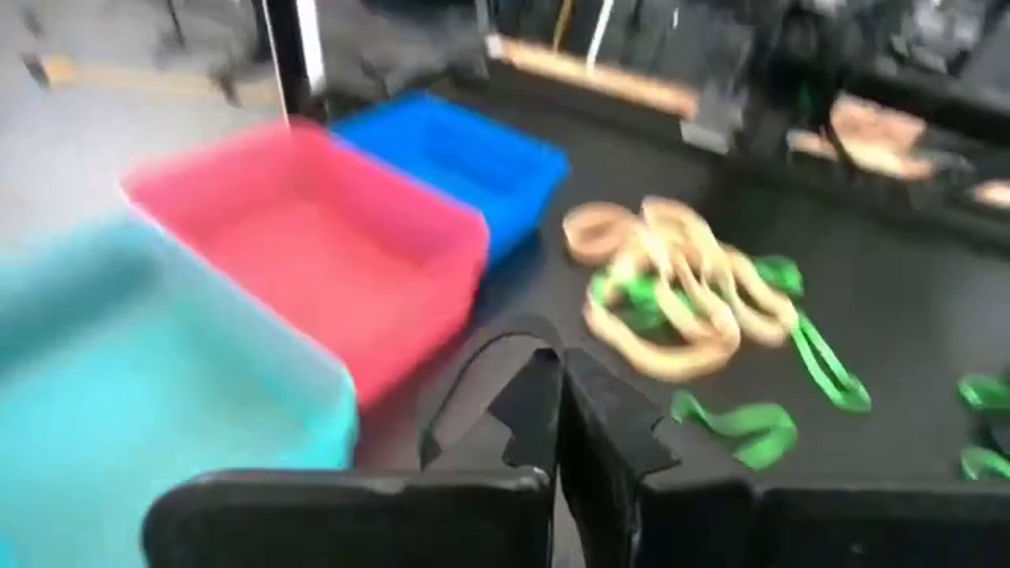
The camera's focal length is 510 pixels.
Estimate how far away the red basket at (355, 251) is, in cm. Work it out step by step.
Real span ~ 19.4 cm
Opposite edges: (232, 142), (450, 336)
Apparent span = sqrt((450 - 232)**2 + (336 - 142)**2) = 292 px
Depth = focal length * real span / apparent span = 510 * 19.4 / 292 = 33.9 cm
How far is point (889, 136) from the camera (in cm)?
63.7
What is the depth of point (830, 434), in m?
0.30
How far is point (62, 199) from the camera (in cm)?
161.8
